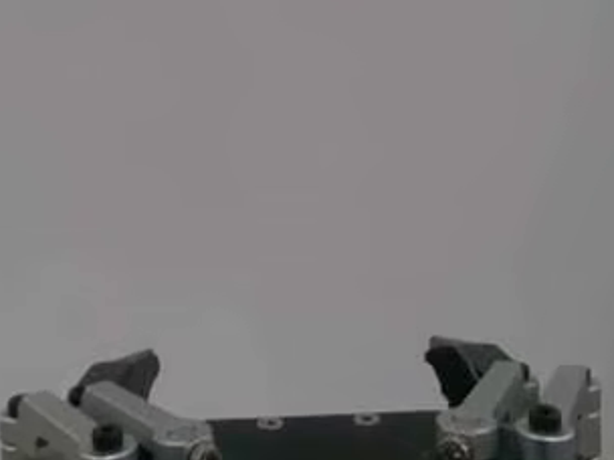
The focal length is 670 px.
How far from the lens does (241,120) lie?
21.12 inches

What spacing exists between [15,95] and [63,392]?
26.5 centimetres

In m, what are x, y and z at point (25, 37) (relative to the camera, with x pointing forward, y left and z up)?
(0.528, 0.233, 0.159)

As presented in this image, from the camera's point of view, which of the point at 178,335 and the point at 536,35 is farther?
the point at 178,335

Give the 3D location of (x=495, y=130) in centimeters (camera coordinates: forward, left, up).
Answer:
(53.2, -14.7, 7.9)

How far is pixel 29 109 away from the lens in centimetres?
54.0

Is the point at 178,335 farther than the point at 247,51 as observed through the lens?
Yes

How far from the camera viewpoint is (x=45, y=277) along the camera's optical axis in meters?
0.57

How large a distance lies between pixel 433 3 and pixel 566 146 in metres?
0.15

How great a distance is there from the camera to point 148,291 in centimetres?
56.9

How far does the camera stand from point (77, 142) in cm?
54.4

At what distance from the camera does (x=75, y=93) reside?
536 millimetres

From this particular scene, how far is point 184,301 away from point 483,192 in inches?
10.39

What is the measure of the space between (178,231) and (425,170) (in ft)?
0.69

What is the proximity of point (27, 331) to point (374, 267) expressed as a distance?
1.022 feet

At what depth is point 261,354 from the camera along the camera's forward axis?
0.58 metres

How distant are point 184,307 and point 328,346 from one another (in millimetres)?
127

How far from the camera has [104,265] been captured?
565mm

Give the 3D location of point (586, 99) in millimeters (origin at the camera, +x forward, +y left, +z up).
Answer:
(525, -215, 101)

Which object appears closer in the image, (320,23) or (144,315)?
(320,23)

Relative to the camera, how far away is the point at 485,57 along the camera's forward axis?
52.1 cm
